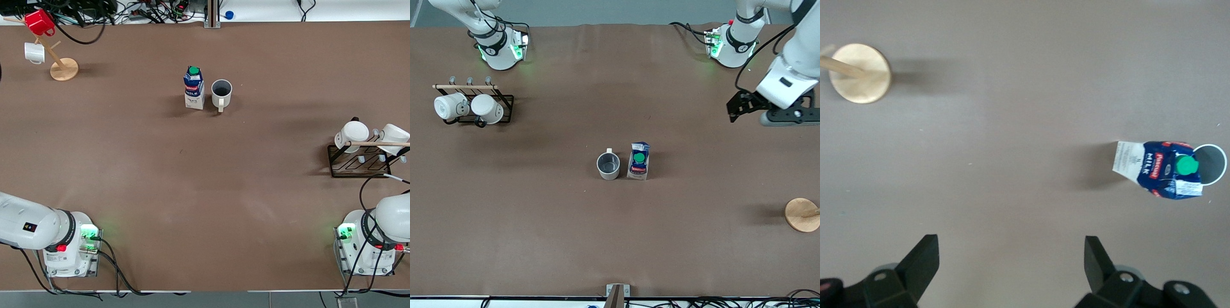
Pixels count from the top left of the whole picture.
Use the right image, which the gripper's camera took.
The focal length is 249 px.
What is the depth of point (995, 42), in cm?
53.8
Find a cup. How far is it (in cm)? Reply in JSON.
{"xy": [1213, 166], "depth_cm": 51.0}
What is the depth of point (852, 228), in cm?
58.4
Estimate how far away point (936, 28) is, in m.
0.53
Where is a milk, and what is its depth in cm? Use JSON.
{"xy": [1156, 168], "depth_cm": 42.4}
